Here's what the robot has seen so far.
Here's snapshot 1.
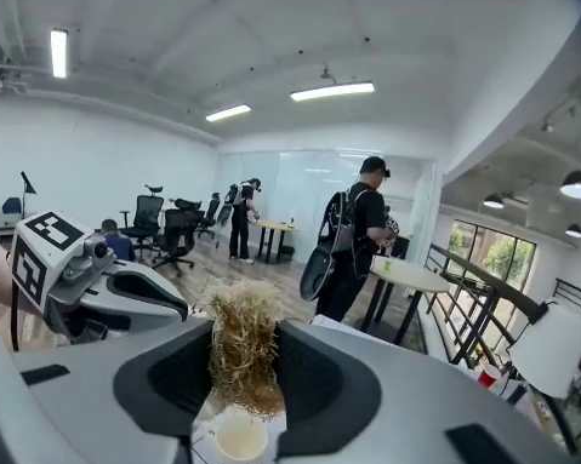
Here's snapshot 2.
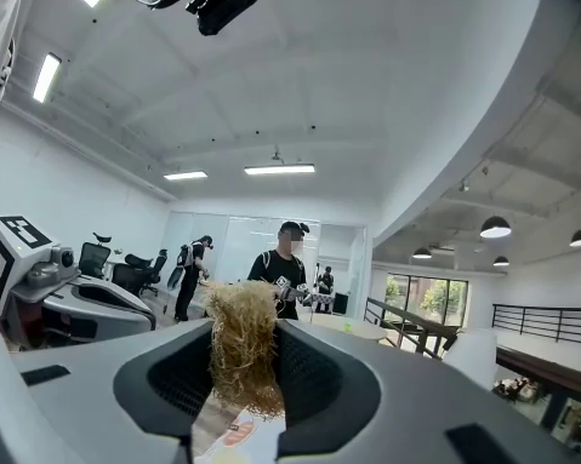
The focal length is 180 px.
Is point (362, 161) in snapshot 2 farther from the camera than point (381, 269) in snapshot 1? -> Yes.
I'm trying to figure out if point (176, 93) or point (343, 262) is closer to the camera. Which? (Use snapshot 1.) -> Point (343, 262).
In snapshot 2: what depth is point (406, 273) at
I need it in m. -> 5.69 m.
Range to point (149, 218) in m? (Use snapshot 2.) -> 4.32 m.
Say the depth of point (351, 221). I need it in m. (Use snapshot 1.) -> 1.34 m.
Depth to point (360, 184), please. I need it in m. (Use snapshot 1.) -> 1.43 m.
